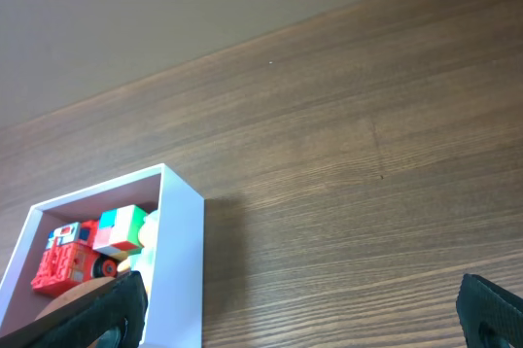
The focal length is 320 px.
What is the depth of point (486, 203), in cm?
33.3
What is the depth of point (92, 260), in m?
0.379
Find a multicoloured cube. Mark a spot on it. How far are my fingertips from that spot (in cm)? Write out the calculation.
Where the fingertips would meet: pixel (303, 287), depth ≈ 9.5 cm
Multicoloured cube: pixel (116, 242), depth ≈ 37.5 cm
Forward = object depth - fingertip depth = 37.5 - 9.5 = 28.0 cm
Right of the fingertips ≈ -22.5 cm
Down from the fingertips ≈ 5.0 cm
Distance = √(forward² + right² + down²) = √(28.0² + (-22.5)² + 5.0²) = 36.3 cm
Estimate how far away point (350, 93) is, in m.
0.477
